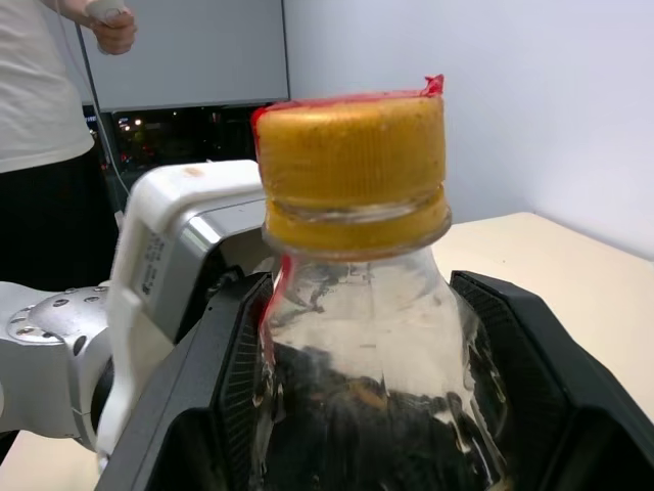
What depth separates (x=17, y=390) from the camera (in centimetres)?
17.0

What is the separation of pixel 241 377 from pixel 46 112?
0.851 metres

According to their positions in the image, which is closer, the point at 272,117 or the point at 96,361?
the point at 272,117

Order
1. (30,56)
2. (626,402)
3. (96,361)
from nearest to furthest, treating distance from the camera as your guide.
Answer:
(626,402), (96,361), (30,56)

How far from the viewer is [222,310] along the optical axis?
0.259 ft

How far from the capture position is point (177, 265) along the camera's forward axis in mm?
99

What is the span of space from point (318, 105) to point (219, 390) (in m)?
0.047

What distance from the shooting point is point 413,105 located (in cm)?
6.1

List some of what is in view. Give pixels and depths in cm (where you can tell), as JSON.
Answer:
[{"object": "bottle", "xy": [359, 308]}, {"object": "yellow cap", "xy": [352, 168], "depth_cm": 6.1}]

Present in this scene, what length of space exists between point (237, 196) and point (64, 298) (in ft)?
0.422

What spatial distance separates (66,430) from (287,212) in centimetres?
16.5

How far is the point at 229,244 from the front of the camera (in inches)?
3.88

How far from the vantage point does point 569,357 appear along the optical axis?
0.212ft

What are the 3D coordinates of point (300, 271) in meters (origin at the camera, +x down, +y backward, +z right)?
(0.004, -0.073, -0.004)

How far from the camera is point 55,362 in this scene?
159 millimetres

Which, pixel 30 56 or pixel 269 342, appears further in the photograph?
pixel 30 56

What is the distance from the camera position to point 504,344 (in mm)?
74

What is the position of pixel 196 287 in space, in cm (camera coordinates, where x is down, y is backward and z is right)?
(1.0, -9.9, -3.0)
